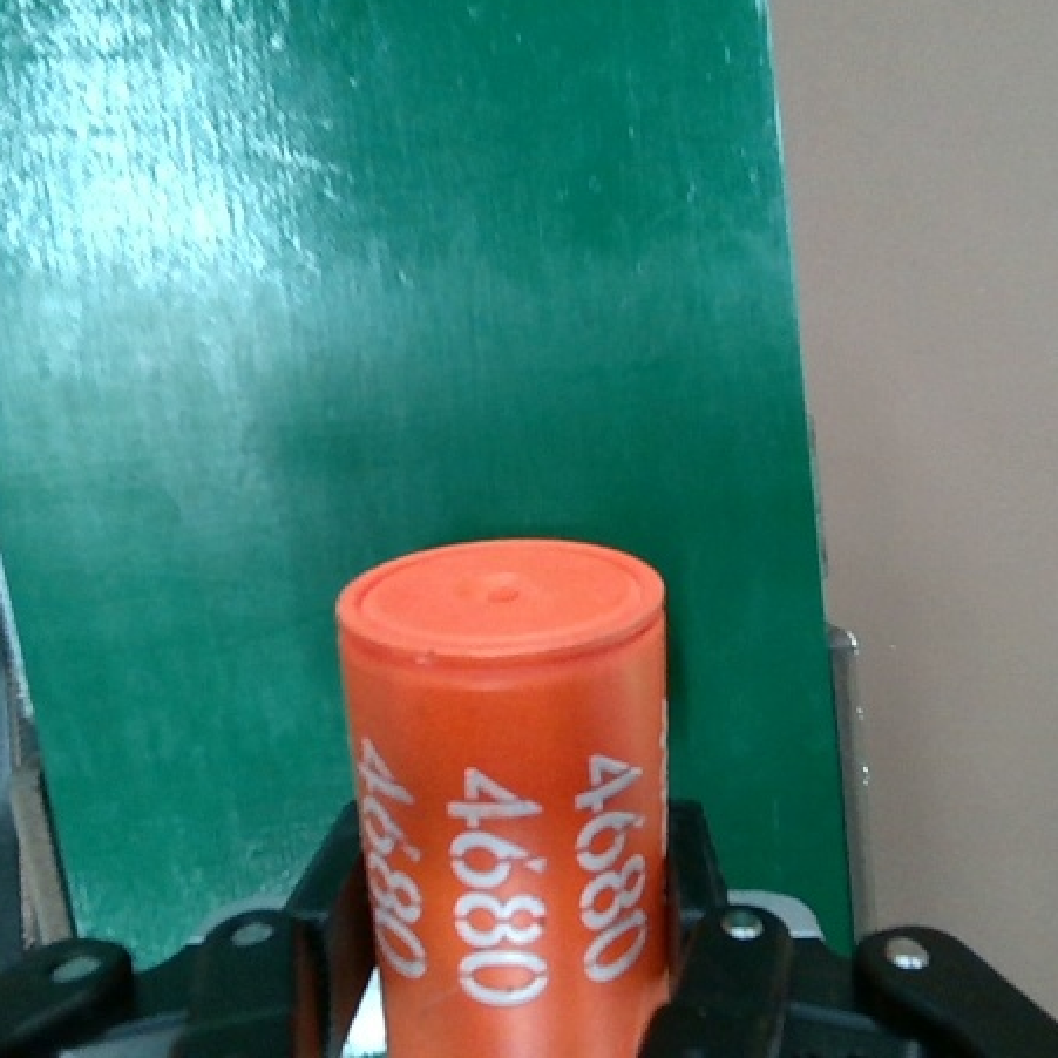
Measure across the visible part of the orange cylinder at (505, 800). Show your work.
Actual size ≈ 4.2 cm
Endpoints: (357, 805), (666, 795)
Size in pixels = √((666 − 357)² + (805 − 795)²) = 309 px
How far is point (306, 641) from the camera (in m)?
0.167
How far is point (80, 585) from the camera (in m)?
0.160
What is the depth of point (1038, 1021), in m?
0.095
